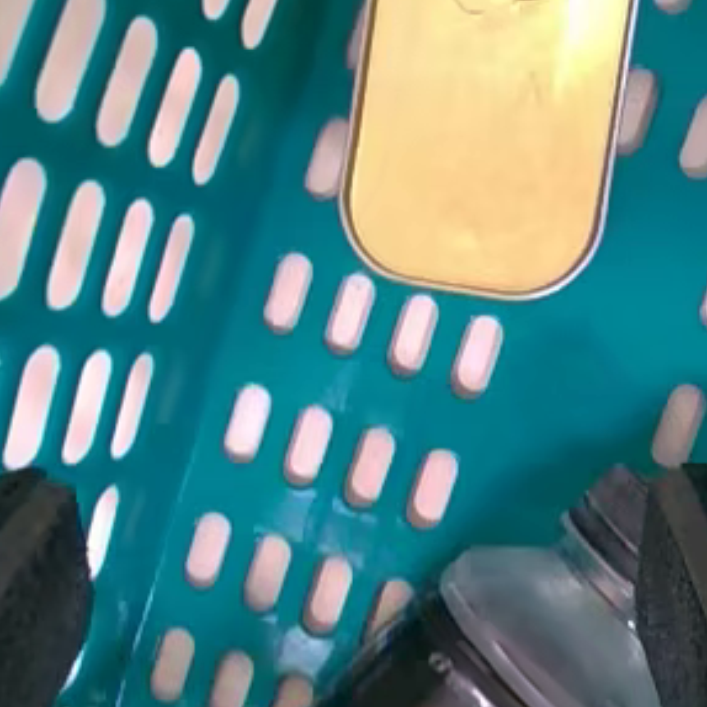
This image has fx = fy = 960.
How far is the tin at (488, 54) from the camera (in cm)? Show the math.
True span ≈ 5.6 cm
Edge pixels: (361, 35), (627, 75)
Apparent span = √((627 − 361)² + (75 − 35)²) = 269 px
Distance = focal length × true span / apparent span = 960 × 5.6 / 269 = 20.0 cm
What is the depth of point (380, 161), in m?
0.20
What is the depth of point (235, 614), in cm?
26.9
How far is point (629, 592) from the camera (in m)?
0.20
